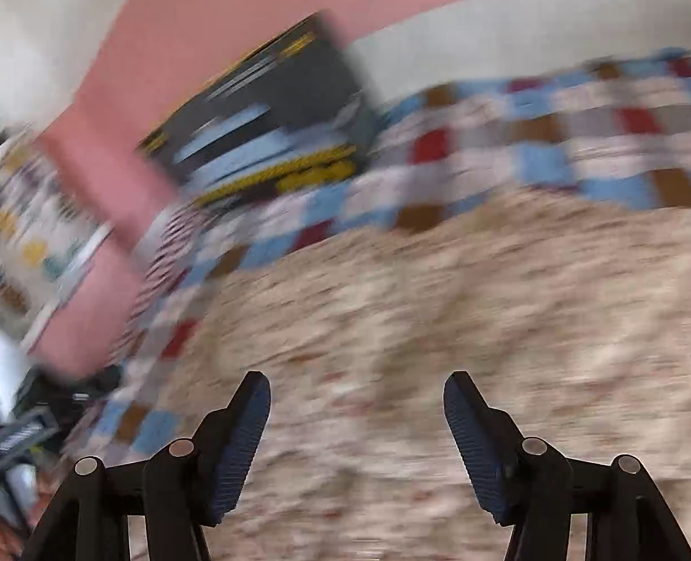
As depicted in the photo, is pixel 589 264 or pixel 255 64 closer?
pixel 589 264

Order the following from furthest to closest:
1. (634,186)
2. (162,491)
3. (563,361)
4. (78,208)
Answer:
1. (78,208)
2. (634,186)
3. (563,361)
4. (162,491)

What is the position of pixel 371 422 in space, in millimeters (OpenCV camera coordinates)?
(18, 100, 229)

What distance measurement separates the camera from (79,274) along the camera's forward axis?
0.650 meters

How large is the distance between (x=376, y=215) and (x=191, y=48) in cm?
62.7

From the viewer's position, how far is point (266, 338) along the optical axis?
34.0 cm

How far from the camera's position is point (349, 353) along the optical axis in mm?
283

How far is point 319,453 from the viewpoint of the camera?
0.757 feet

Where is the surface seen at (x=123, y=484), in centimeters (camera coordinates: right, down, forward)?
(-5.5, 4.9, 6.1)

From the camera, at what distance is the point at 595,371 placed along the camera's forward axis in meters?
0.167

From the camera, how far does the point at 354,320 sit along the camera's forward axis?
0.997 ft

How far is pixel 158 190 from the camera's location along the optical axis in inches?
42.87

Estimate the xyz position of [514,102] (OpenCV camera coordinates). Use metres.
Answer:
(0.252, -0.271, 0.430)

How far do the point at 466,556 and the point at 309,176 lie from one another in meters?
0.550

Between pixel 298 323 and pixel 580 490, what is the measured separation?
297mm

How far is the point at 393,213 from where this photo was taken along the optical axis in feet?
1.385

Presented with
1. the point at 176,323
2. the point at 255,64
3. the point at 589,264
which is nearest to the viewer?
the point at 589,264

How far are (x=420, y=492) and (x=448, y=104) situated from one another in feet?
1.766

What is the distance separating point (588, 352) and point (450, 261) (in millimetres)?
151

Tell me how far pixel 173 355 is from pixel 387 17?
0.650 metres

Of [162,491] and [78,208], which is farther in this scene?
[78,208]

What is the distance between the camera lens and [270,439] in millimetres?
259

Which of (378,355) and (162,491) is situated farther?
(378,355)
